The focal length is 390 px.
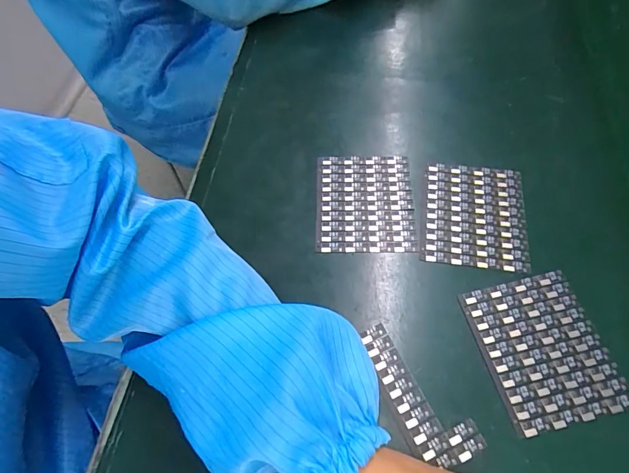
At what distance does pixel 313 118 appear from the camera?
39.3cm

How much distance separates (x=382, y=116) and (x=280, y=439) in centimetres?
31.0

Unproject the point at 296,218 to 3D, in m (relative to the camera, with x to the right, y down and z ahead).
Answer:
(-0.016, -0.015, 0.339)

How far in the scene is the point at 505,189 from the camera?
34.1 cm

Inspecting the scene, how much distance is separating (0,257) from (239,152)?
9.05 inches

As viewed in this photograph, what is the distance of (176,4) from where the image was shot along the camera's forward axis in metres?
0.615

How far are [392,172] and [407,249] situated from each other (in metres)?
0.078

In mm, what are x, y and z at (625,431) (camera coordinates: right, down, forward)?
(199, 124, 250)

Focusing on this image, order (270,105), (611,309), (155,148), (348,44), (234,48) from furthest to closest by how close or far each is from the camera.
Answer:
(155,148) → (234,48) → (348,44) → (270,105) → (611,309)

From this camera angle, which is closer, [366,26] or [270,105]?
[270,105]

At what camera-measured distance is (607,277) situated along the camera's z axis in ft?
0.999

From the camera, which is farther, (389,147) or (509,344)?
(389,147)

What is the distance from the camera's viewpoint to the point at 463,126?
0.382 metres

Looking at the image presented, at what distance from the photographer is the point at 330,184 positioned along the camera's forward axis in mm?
354

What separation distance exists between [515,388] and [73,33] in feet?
2.413

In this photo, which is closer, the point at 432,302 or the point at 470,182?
the point at 432,302

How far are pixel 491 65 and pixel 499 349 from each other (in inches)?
11.91

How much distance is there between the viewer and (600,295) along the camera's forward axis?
29.7 cm

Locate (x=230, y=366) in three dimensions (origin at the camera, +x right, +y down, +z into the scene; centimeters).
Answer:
(-4.4, 6.9, 20.7)

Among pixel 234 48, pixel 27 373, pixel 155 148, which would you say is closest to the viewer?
pixel 27 373

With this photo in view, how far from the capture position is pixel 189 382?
0.215 metres

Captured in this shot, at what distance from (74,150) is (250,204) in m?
0.144

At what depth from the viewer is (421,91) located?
41.4 cm
